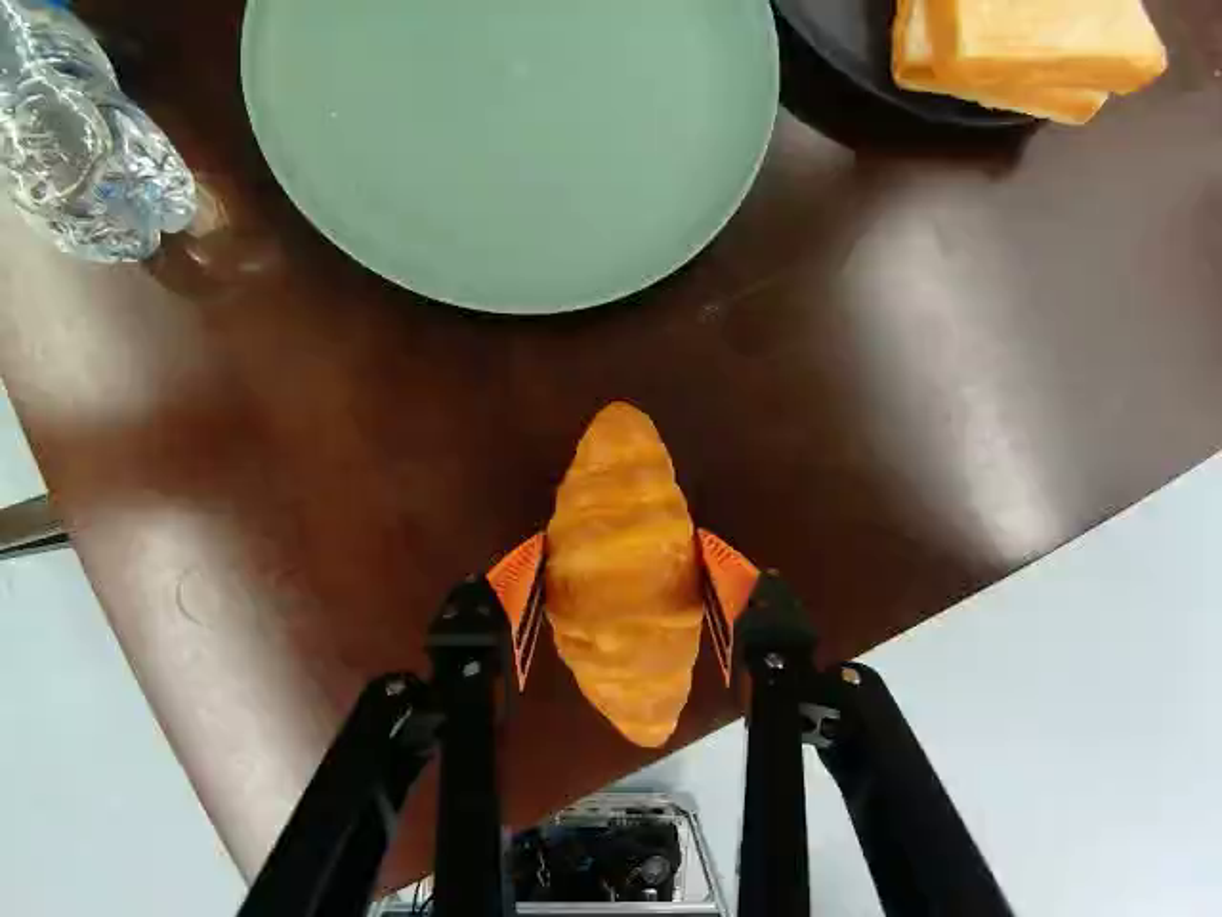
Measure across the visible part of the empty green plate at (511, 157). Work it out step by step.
Physical size ≈ 23.2 cm
Edges: (266, 157), (762, 157)
Size in the image = 762 - 266 = 496 px
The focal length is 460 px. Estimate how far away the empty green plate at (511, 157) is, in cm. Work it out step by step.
Distance from the camera = focal length · physical size / size in the image = 460 · 23.2 / 496 = 21.5 cm
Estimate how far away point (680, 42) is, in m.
0.231
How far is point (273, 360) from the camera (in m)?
0.221
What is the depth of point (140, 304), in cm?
21.5
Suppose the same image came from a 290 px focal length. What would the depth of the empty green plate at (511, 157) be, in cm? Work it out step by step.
Distance from the camera = focal length · physical size / size in the image = 290 · 23.2 / 496 = 13.6 cm
